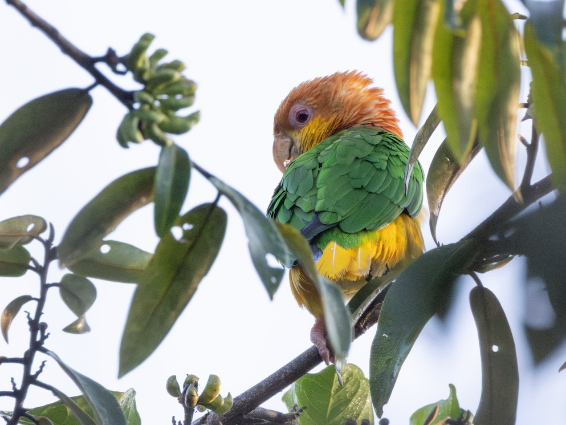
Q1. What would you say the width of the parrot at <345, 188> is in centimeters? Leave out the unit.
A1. 9.2

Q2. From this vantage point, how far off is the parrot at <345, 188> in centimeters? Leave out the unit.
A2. 62.3

